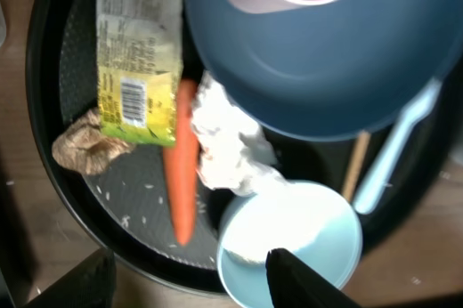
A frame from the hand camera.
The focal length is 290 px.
Query: Relative to the claw's center line in the wrist camera, how far up or down is the round tray at column 61, row 43? Round it.
Result: Move 6 cm up.
Query: How far in the gripper's pointing direction does the carrot at column 180, row 155 lie beyond the fingertips? Round it.
Result: 12 cm along the approach axis.
Query: How far do I shift left or right to line up with the round tray at column 61, row 43? Round it.
Result: Probably 9 cm left.
Query: How far must the arm move sideways so the gripper is aligned with the carrot at column 180, row 155? Round it.
Result: From here, 1 cm left.
Query: Along the gripper's pointing direction, would the round tray at column 61, row 43 lie beyond a 8 cm advance? (yes/no)
Result: yes
